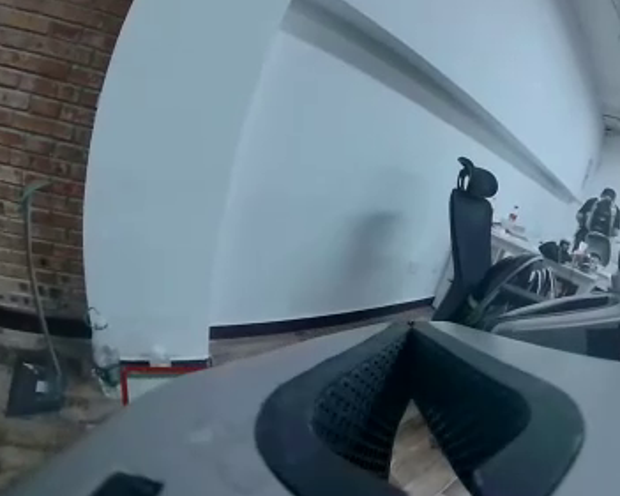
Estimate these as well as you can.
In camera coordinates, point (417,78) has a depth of 107.8 centimetres.
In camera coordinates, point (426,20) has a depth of 80.5 centimetres.
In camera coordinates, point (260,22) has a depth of 64.4 centimetres.
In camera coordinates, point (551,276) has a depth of 79.3 centimetres.
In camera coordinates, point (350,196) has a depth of 125.2 centimetres.
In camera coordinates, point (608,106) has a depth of 197.5 centimetres.
